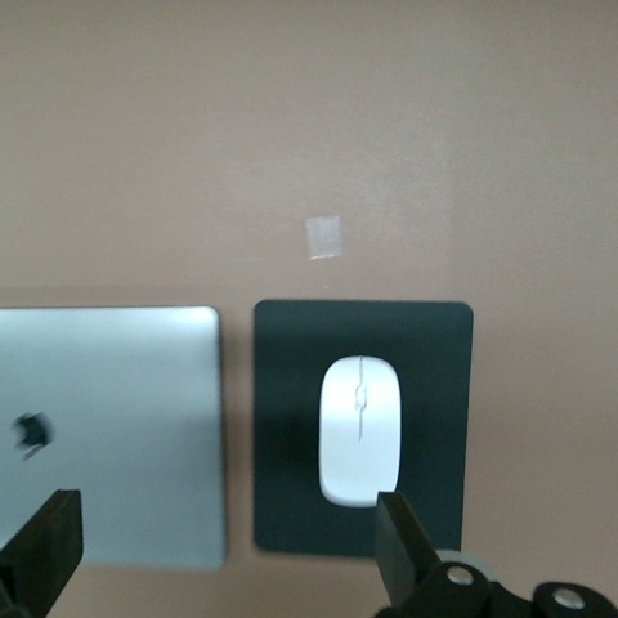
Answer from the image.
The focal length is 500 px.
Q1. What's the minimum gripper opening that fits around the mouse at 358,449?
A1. Close to 59 mm.

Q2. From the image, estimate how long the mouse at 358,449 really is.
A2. Around 118 mm long.

